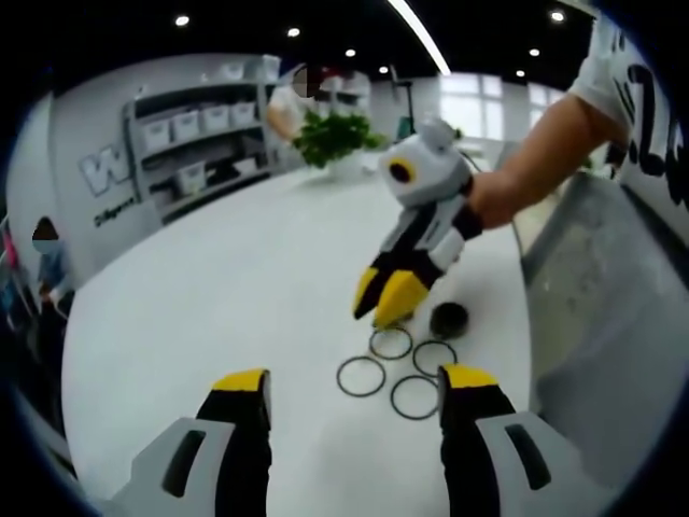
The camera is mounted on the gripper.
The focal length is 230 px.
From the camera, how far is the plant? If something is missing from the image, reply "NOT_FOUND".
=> 0.74 m
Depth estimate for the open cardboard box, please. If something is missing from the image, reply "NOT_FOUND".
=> NOT_FOUND
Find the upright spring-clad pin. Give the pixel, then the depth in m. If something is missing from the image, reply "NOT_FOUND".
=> NOT_FOUND
